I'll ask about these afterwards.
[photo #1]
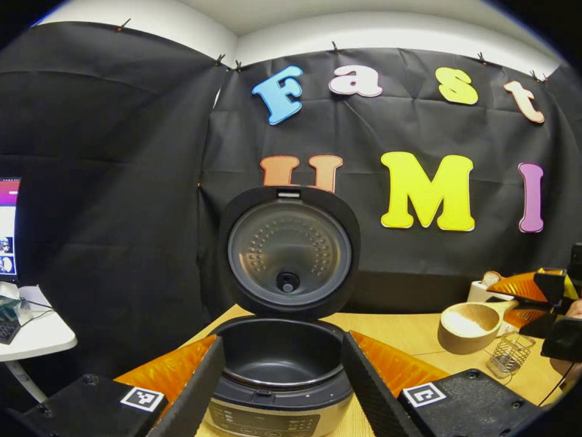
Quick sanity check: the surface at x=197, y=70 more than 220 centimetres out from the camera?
no
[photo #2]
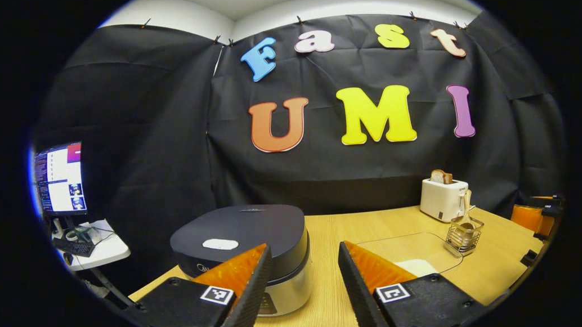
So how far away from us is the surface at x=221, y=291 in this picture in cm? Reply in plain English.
The camera sees the surface at x=221, y=291 at a depth of 6.3 centimetres.
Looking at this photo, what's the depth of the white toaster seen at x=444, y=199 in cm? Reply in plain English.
In camera coordinates, the white toaster seen at x=444, y=199 has a depth of 43.2 centimetres.
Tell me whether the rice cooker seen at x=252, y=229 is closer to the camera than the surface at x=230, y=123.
yes
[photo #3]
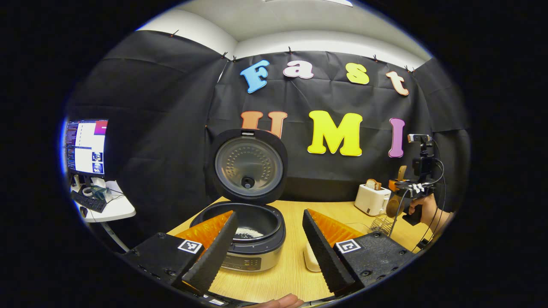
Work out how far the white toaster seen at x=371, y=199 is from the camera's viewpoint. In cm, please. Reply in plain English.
The camera is separated from the white toaster seen at x=371, y=199 by 51.6 centimetres.
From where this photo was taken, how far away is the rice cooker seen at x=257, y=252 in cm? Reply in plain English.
Relative to the camera, the rice cooker seen at x=257, y=252 sits at a depth of 16.9 centimetres.
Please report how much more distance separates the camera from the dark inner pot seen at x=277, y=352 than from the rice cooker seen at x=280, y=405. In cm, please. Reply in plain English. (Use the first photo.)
The range offset of the dark inner pot seen at x=277, y=352 beyond the rice cooker seen at x=280, y=405 is 18.6 centimetres.
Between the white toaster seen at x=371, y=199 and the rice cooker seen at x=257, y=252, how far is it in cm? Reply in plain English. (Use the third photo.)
The actual distance between the rice cooker seen at x=257, y=252 and the white toaster seen at x=371, y=199 is close to 63.3 centimetres.
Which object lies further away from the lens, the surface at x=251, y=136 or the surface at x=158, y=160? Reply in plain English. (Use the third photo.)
Comparing how far the surface at x=251, y=136 and the surface at x=158, y=160 are from the camera, the farther is the surface at x=158, y=160.
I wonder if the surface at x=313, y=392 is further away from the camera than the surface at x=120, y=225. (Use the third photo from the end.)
no
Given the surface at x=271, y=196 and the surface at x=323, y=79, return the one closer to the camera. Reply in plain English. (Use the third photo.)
Of the surface at x=271, y=196 and the surface at x=323, y=79, the one in front from the camera's view is the surface at x=271, y=196.
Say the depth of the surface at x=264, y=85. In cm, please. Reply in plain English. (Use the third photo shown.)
The surface at x=264, y=85 has a depth from the camera of 88.5 centimetres.
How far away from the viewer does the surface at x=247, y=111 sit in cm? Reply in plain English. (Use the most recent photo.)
From where the picture was taken, the surface at x=247, y=111 is about 90.9 centimetres away.
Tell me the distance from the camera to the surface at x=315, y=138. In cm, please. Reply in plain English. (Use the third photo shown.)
The surface at x=315, y=138 is at a depth of 78.3 centimetres.
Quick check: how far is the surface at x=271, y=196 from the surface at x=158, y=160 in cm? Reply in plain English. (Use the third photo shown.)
Straight-line distance, the surface at x=271, y=196 to the surface at x=158, y=160: 71.8 centimetres.
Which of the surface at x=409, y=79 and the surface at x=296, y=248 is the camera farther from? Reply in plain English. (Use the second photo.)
Comparing the surface at x=409, y=79 with the surface at x=296, y=248, the object at greater depth is the surface at x=409, y=79.
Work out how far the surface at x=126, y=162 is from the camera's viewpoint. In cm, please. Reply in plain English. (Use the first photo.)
Measured from the camera, the surface at x=126, y=162 is 67.9 centimetres away.
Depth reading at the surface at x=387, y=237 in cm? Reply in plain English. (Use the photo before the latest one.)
The surface at x=387, y=237 is at a depth of 44.9 centimetres.
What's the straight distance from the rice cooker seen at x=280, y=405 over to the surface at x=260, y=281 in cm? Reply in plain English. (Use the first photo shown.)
The straight-line distance between the rice cooker seen at x=280, y=405 and the surface at x=260, y=281 is 23.0 centimetres.
